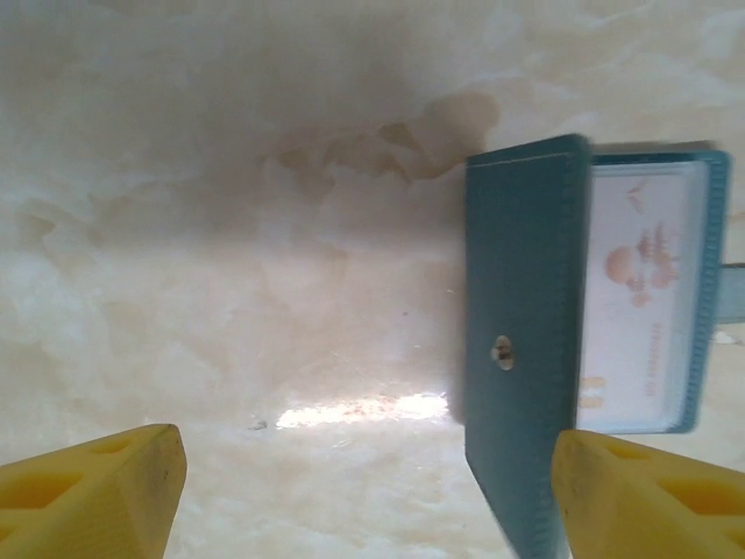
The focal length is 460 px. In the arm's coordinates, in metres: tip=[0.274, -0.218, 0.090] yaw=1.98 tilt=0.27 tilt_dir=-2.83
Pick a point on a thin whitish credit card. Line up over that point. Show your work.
Thin whitish credit card: at (647, 214)
Going straight down, the gripper lands at: (362, 336)
Offset right in the picture: about 0.098 m
Offset up in the picture: about 0.046 m
Picture right, in the arm's axes = (cos(yaw), sin(yaw)) = (cos(1.98), sin(1.98)) = (-0.398, 0.917)
Picture up, in the arm's axes = (-sin(yaw), cos(yaw)) = (-0.917, -0.398)
Move = offset right * picture right + offset up * picture up = 0.098 * (-0.398, 0.917) + 0.046 * (-0.917, -0.398) = (-0.081, 0.072) m
New position = tip + move = (0.274, -0.218) + (-0.081, 0.072) = (0.193, -0.146) m
Length of the move = sqrt((-0.081)^2 + 0.072^2) = 0.108 m
Lined up already (within 0.02 m)? 0.108 >= 0.02, so no
